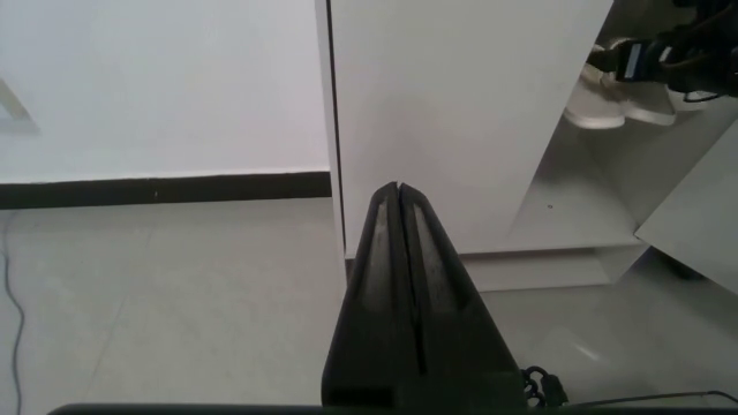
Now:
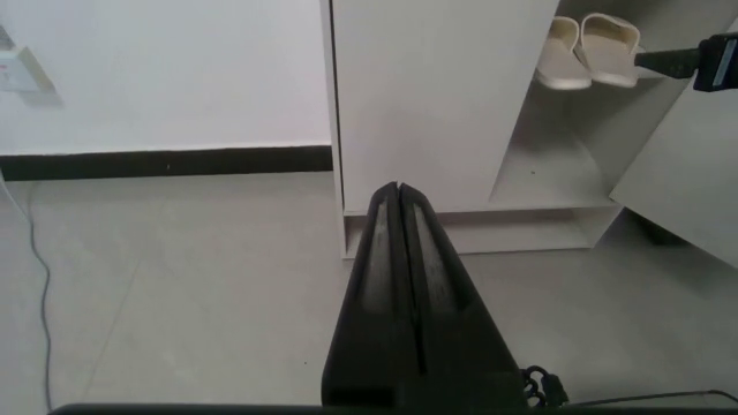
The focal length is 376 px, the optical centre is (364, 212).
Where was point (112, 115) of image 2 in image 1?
[93, 142]
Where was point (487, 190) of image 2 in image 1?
[503, 232]
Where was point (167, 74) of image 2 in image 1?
[152, 99]
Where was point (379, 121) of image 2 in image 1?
[385, 165]
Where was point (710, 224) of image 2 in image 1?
out of view
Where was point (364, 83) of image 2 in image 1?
[369, 126]
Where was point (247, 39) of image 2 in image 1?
[238, 62]
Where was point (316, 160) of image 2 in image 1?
[315, 187]
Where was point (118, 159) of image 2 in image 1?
[101, 187]
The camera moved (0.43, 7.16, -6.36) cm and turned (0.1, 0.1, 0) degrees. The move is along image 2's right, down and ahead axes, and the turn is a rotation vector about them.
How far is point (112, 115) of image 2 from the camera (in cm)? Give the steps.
Same point in image 1: (93, 142)
Lens distortion: small
Corrected for the turn = (93, 142) rotated by (-0.1, -0.1, 0) degrees = (92, 143)
Parallax in y = 143 - 115 = 28 px
Pixels from centre = 143 - 212 = -69 px
Depth = (focal length × move down - pixels from centre × move ahead) / parallax = (376 × 7.16 - (-69) × (-6.36)) / 28 = (2692.16 - 438.84) / 28 = 2253.32 / 28 = 80.5 cm
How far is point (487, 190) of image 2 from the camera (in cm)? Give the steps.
Same point in image 1: (503, 232)
Lens distortion: small
Corrected for the turn = (503, 232) rotated by (-0.1, -0.1, 0) degrees = (502, 233)
Parallax in y = 233 - 190 = 43 px
Pixels from centre = 233 - 212 = 21 px
Depth = (focal length × move down - pixels from centre × move ahead) / parallax = (376 × 7.16 - 21 × (-6.36)) / 43 = (2692.16 - (-133.56)) / 43 = 2825.72 / 43 = 65.7 cm
